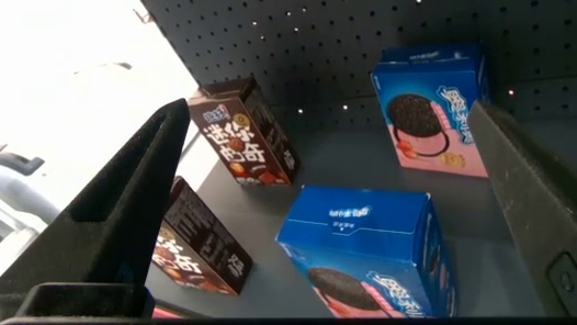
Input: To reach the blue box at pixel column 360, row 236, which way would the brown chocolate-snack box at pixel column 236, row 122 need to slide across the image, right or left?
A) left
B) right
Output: B
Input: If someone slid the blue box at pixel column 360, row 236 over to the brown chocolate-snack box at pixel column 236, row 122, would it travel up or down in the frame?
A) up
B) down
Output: A
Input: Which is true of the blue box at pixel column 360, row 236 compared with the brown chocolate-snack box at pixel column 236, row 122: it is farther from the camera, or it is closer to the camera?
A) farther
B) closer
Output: B
